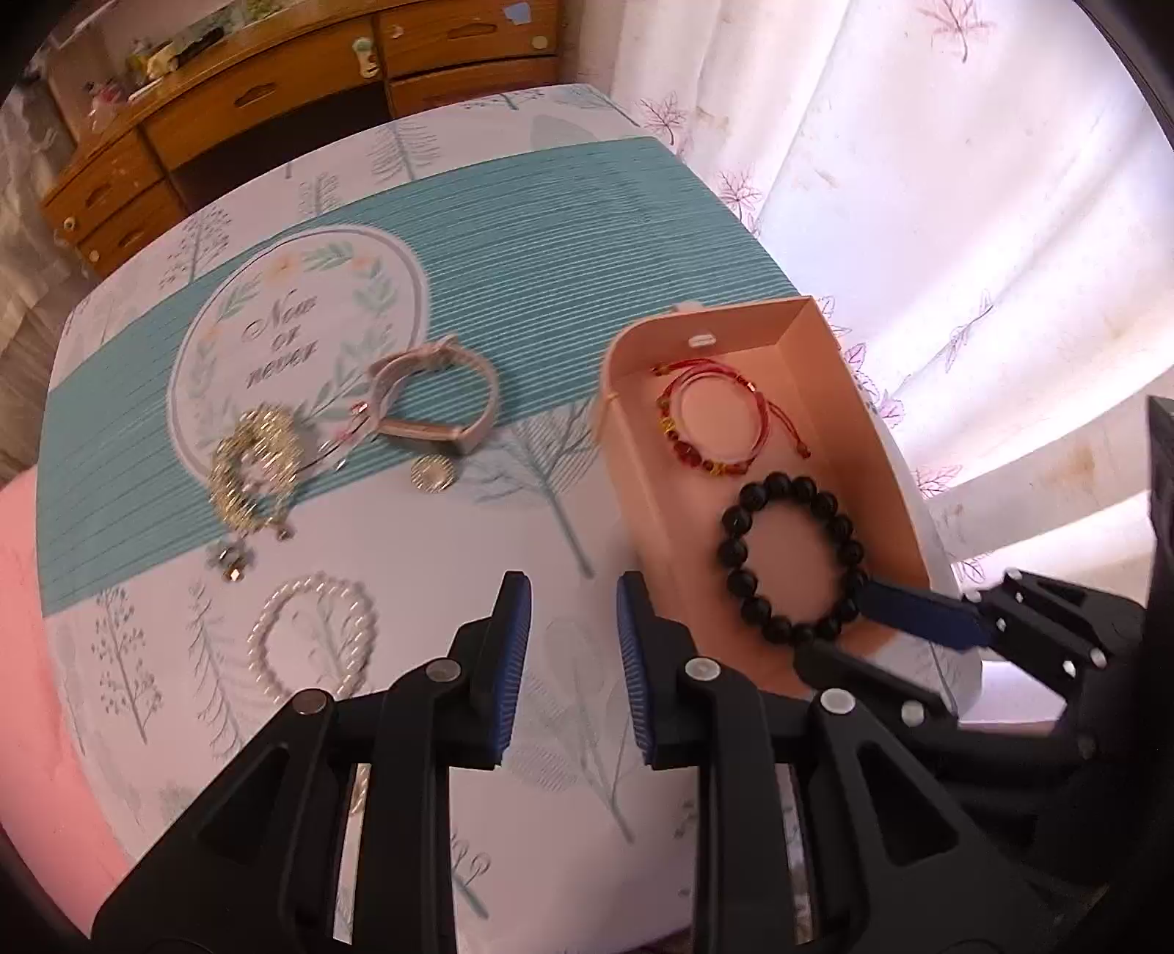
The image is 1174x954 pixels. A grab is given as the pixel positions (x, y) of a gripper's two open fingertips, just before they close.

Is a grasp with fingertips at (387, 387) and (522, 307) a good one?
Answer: No

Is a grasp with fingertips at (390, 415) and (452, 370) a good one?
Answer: No

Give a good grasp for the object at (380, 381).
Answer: [[358, 438], [508, 361]]

